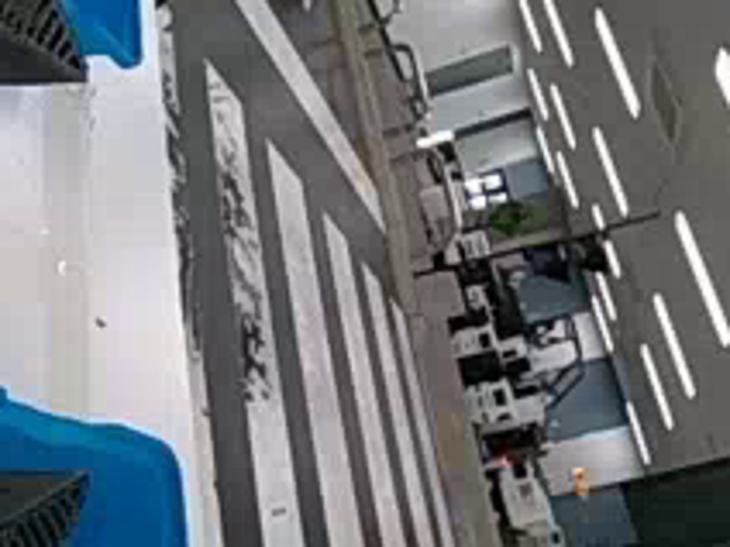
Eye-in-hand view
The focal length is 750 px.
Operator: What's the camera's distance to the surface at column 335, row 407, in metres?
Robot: The depth is 3.93m.
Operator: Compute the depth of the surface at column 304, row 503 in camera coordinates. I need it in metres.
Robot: 3.09m, roughly.
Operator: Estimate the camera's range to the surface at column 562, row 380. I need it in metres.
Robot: 8.58m or so.
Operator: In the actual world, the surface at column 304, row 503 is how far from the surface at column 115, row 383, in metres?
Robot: Approximately 2.66m.
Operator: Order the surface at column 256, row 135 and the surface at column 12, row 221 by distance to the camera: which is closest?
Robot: The closer one is the surface at column 12, row 221.
